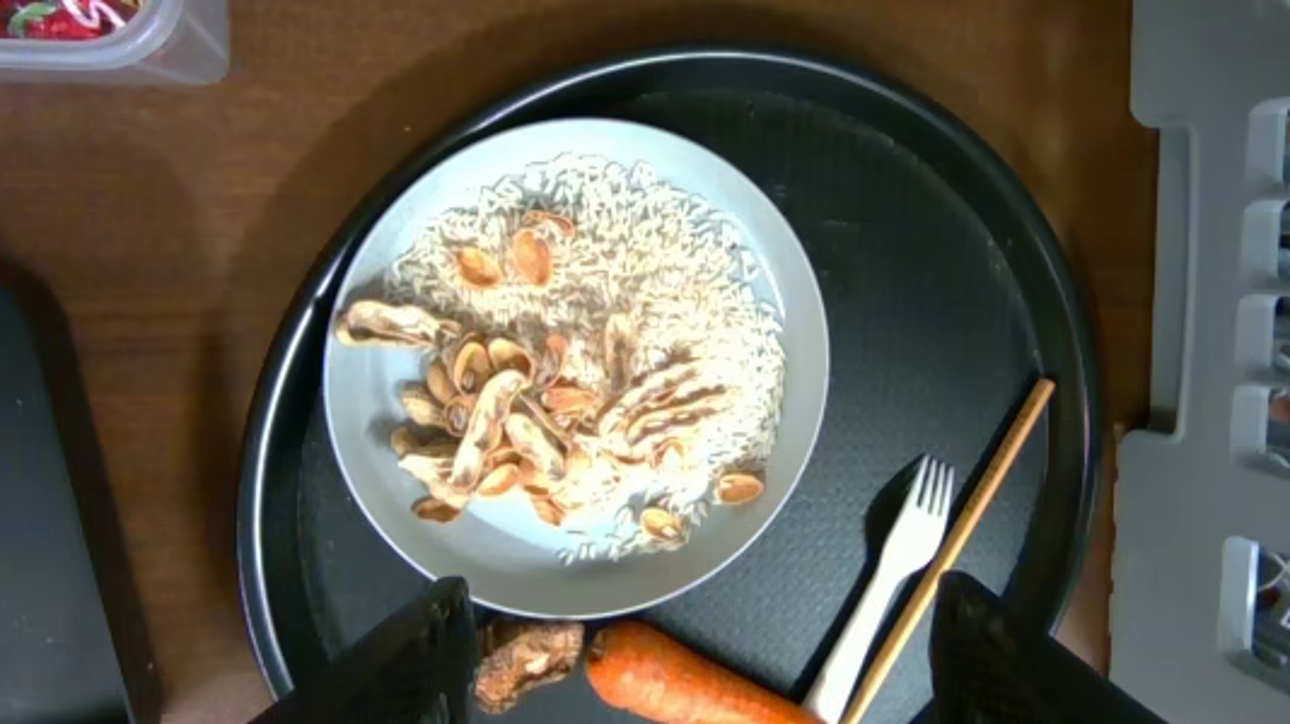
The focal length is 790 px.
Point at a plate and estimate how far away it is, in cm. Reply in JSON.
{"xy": [496, 546], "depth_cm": 30.1}
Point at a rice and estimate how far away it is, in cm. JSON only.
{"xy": [655, 264], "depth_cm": 29.9}
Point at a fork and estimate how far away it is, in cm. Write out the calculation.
Position in the image: (914, 539)
Endpoints: (825, 720), (947, 465)
Span in the image = √((947 - 825)² + (720 - 465)²) = 283 px
Real span ≈ 12.9 cm
Depth = focal length × real span / span in the image = 790 × 12.9 / 283 = 36.0 cm
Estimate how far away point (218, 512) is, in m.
0.28
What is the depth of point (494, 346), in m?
0.27
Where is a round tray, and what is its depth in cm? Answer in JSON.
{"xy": [909, 208], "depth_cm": 34.4}
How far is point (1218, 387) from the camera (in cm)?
35.1
